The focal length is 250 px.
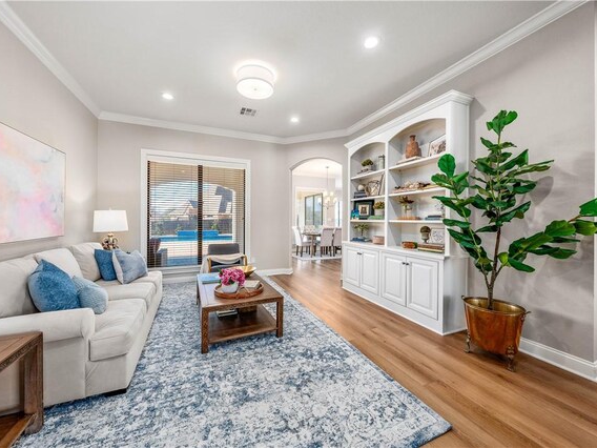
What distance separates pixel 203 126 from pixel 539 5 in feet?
15.0

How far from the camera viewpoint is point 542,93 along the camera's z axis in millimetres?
2255

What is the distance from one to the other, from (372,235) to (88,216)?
174 inches

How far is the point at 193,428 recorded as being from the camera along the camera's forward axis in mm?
1466

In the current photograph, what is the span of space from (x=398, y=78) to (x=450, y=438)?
11.4ft

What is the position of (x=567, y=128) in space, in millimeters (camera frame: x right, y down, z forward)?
(2197, -780, 2114)

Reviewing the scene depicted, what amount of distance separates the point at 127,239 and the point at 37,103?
2.32 metres

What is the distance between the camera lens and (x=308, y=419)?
1.56 meters

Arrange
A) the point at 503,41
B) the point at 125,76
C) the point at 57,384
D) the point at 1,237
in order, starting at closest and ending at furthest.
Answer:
the point at 57,384 < the point at 1,237 < the point at 503,41 < the point at 125,76

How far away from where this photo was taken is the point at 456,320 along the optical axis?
2812 mm

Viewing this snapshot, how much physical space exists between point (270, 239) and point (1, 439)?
14.3 feet

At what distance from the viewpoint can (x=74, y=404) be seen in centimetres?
162

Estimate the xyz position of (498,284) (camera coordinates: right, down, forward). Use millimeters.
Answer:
(2009, 609, 2578)

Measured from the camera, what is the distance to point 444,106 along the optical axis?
9.00ft

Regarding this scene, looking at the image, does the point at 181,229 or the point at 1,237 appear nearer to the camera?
the point at 1,237

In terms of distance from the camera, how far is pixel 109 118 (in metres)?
4.09

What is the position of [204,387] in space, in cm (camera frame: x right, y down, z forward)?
(-69, 120, 182)

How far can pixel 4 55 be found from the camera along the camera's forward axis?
2081mm

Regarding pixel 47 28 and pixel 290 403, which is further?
pixel 47 28

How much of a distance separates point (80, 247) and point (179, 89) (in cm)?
235

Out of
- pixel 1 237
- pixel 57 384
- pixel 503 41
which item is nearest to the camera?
pixel 57 384

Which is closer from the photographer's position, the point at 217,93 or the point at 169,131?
the point at 217,93

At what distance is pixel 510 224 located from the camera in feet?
8.06
